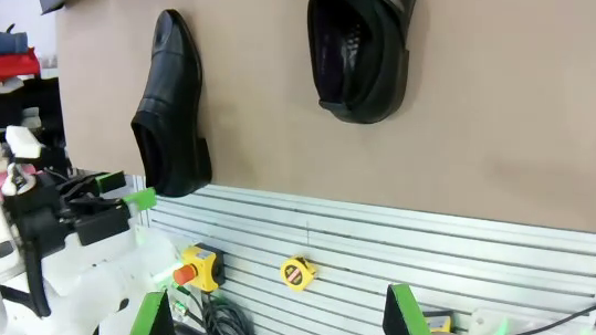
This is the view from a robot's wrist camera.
Operator: If I stand where the camera is, which way do I move my hand to go from the yellow tape measure to the shoe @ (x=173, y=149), left or right?
Robot: left
Operator: Scanning the image column by column from right to left, which do you reach first, the shoe or the yellow tape measure?
Robot: the yellow tape measure
